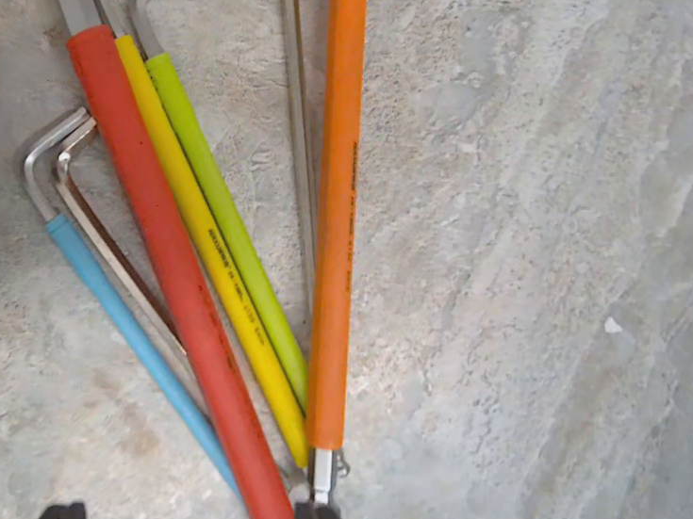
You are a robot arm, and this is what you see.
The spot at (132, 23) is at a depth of 17.9 cm.
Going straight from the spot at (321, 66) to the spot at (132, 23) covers 6.2 cm.
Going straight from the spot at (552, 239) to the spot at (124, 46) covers 15.7 cm.
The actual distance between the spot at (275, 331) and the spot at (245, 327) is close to 1.0 cm.
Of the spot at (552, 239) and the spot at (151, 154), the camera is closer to the spot at (151, 154).
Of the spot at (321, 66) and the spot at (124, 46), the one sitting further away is the spot at (321, 66).
